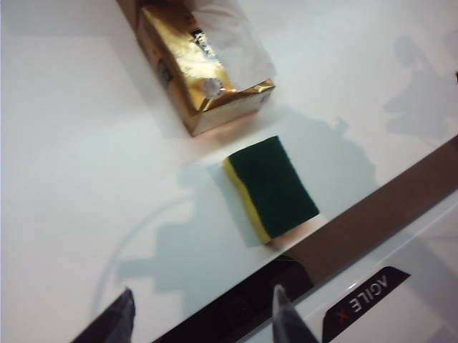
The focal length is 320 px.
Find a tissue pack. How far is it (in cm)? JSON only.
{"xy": [188, 66], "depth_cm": 33.2}
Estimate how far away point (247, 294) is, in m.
0.352
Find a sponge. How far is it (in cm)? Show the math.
Location: (279, 204)
Edges: (247, 147), (291, 228)
Size in pixels = √((291 − 247)² + (228 − 147)²) = 92 px
Real size ≈ 10.0 cm
Depth = focal length × real size ÷ size in pixels = 320 × 10.0 ÷ 92 = 34.8 cm
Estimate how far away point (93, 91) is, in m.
0.357
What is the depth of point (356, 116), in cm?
45.5
